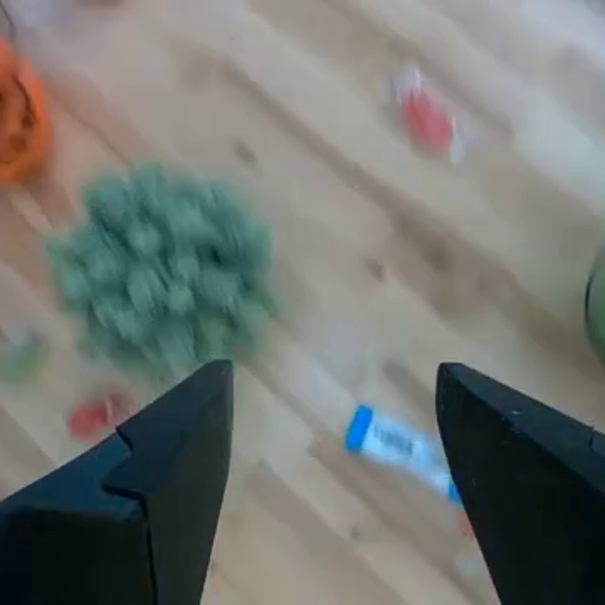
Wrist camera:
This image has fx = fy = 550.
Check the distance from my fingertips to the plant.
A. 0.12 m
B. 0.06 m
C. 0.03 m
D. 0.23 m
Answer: D. 0.23 m
